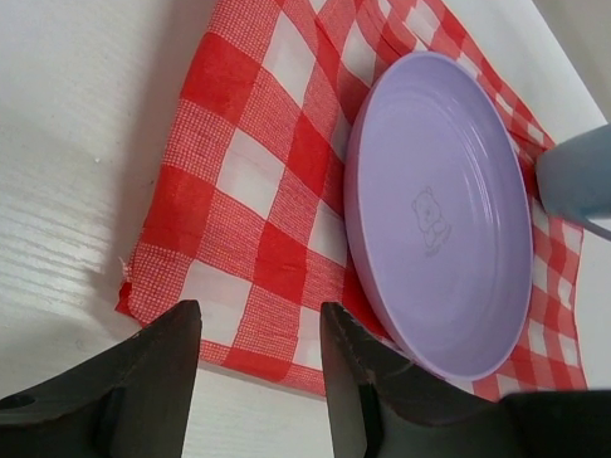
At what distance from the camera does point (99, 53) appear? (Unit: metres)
about 0.191 m
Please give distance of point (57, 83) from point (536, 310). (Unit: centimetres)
about 39.2 cm
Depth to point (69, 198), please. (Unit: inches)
about 6.9 in
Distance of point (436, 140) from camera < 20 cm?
no
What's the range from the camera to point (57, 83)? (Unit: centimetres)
about 17.8 cm
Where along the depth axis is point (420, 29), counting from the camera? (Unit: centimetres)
about 34.4 cm
